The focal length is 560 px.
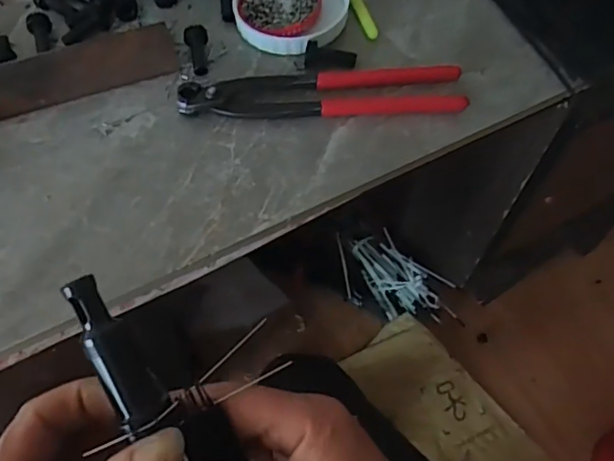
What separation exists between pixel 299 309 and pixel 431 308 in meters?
0.264

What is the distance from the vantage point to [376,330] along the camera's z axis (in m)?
1.133

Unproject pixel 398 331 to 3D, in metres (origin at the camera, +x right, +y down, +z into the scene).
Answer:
(0.181, 0.199, 1.119)

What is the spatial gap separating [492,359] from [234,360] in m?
0.520

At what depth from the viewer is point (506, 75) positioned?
0.419 m

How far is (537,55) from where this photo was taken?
429 mm

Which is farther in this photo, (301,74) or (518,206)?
(518,206)

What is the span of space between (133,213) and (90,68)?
12.9cm

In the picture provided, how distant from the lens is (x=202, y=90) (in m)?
0.397

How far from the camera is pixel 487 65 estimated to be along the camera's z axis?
42.3cm

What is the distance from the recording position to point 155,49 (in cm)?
41.6

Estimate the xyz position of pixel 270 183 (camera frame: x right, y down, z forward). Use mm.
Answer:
(-24, -31, 371)

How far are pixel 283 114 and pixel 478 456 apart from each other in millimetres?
874

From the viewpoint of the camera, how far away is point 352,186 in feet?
1.220

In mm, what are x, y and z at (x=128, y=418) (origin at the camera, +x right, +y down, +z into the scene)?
(-70, 73, 216)

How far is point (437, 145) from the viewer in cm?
38.8

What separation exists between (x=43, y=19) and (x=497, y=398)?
40.81 inches

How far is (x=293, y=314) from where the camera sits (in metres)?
1.161

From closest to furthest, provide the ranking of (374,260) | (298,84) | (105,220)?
(105,220) < (298,84) < (374,260)

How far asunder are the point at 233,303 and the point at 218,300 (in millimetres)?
33

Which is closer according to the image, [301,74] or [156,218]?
[156,218]

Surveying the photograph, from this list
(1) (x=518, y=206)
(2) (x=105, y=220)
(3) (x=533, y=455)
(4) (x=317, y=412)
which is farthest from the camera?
(3) (x=533, y=455)

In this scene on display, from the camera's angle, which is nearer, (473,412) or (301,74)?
(301,74)
